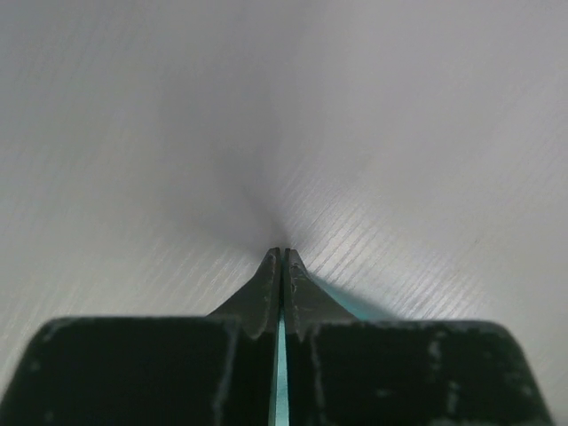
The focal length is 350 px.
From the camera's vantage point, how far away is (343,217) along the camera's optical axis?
0.15 meters

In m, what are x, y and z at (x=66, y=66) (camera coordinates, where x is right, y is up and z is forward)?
(-0.077, 0.052, 0.120)

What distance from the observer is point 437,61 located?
12.8 cm

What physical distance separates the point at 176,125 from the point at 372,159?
3.05 inches

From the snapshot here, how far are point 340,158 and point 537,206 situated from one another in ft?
0.30

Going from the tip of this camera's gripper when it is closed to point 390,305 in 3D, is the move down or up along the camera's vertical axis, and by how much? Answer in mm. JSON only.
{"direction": "down", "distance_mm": 25}

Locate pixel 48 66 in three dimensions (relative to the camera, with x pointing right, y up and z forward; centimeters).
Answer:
(-8.3, 5.2, 12.0)

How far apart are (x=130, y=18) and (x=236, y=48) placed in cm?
3.7

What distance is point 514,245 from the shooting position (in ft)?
0.52

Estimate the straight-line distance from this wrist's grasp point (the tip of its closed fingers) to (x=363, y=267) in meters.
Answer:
0.04

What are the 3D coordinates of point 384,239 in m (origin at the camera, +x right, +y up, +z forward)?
(0.043, -0.010, 0.152)

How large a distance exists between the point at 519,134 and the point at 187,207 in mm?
139

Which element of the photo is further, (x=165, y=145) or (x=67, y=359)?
(x=165, y=145)

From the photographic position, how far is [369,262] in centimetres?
15.6

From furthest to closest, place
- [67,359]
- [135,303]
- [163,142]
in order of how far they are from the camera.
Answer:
[135,303], [163,142], [67,359]

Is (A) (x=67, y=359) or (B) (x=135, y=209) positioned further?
(B) (x=135, y=209)

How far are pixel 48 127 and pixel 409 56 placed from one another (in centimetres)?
13.6

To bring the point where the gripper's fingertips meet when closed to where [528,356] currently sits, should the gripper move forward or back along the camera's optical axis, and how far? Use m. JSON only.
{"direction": "forward", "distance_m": 0.033}

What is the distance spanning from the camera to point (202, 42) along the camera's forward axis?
0.12 m

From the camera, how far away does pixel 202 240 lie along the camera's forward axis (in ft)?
0.48

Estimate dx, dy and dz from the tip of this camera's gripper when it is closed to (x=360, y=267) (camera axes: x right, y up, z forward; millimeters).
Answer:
(35, -6, 7)

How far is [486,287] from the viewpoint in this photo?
6.50 inches

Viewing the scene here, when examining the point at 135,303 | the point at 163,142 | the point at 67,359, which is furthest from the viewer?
the point at 135,303

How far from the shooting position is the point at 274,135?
13.4 cm

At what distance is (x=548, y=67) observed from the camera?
0.13 m

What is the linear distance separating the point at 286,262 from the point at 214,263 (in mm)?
38

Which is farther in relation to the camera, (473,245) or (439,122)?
(473,245)
